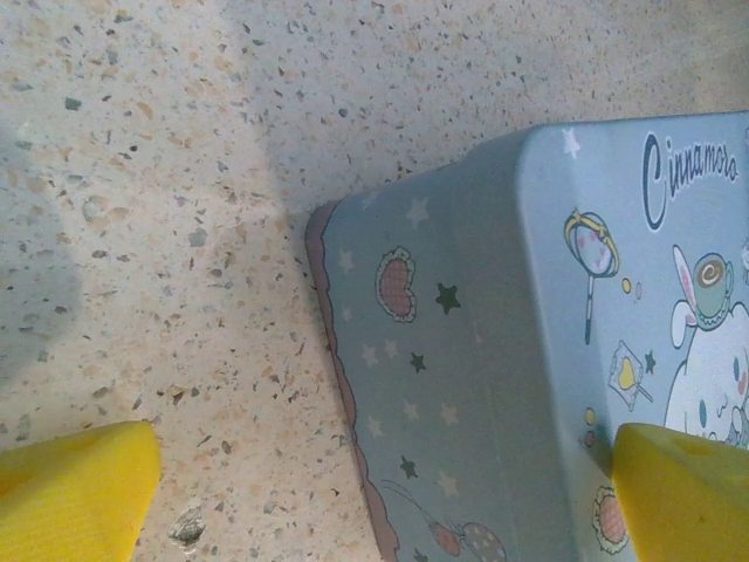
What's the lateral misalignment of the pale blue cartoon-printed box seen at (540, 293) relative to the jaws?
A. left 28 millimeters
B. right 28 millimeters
B
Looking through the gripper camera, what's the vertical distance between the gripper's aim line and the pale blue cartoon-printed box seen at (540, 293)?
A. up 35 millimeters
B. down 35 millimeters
A
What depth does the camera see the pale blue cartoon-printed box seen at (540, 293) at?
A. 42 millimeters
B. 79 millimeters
B
